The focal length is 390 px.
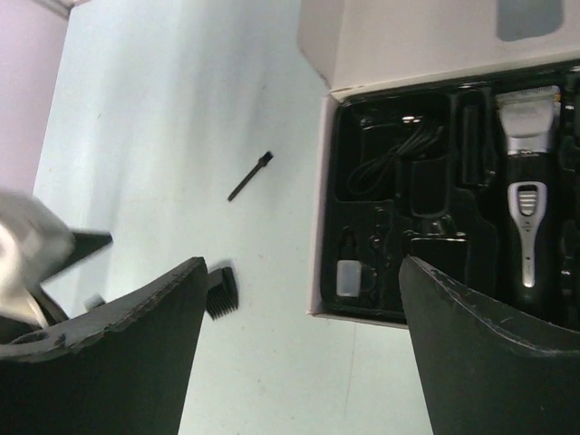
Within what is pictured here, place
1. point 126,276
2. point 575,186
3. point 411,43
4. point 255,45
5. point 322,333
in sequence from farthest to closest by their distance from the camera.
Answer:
point 126,276 > point 255,45 > point 322,333 > point 411,43 > point 575,186

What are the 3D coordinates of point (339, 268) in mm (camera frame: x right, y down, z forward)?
(44, 45, 342)

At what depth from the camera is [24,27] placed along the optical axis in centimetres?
79.3

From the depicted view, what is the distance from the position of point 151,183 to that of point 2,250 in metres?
0.395

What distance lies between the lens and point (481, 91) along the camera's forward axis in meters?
0.305

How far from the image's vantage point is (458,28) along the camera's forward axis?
315 millimetres

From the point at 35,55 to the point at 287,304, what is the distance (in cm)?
77.3

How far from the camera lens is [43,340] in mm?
72

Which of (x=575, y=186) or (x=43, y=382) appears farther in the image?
(x=575, y=186)

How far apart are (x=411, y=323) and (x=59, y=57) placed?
972mm

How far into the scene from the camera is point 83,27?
76.4cm

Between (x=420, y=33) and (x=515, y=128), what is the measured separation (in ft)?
0.380

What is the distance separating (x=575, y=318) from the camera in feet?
0.808

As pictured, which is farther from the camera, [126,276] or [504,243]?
[126,276]

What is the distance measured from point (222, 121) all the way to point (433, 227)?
1.064ft

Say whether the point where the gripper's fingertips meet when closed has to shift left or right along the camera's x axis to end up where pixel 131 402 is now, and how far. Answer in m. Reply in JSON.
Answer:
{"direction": "left", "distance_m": 0.039}

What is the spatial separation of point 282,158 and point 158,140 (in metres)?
0.228

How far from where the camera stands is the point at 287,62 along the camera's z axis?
482mm

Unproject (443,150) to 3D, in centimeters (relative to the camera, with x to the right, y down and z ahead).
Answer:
(13.7, -5.9, 34.0)

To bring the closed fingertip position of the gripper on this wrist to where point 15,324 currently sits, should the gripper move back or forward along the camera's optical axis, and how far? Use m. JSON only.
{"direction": "forward", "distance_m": 0.084}

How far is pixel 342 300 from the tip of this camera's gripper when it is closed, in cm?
19.7

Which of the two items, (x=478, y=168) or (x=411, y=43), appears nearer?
(x=478, y=168)

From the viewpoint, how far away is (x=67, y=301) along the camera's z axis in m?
0.635

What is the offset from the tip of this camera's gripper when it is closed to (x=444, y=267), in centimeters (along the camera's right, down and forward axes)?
(11.6, 2.2, 15.2)

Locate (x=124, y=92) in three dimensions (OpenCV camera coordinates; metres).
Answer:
(-0.273, -0.206, 0.653)

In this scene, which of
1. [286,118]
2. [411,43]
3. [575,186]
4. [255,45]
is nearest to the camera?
[575,186]

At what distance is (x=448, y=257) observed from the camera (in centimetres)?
30.1
